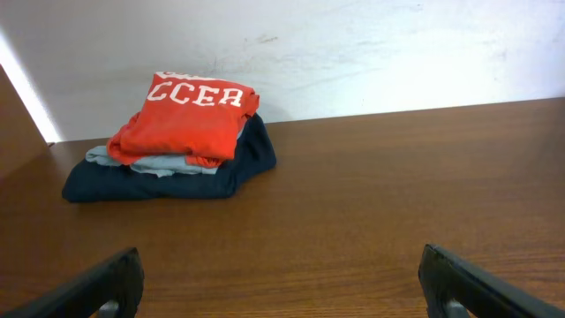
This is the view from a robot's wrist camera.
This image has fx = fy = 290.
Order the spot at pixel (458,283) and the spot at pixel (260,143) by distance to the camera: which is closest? the spot at pixel (458,283)
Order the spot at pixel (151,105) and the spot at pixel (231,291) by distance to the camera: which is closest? the spot at pixel (231,291)
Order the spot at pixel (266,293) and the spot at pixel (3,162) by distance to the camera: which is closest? the spot at pixel (266,293)
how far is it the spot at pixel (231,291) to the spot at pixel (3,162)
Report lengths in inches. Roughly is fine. 23 inches
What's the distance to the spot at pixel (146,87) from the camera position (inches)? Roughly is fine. 24 inches
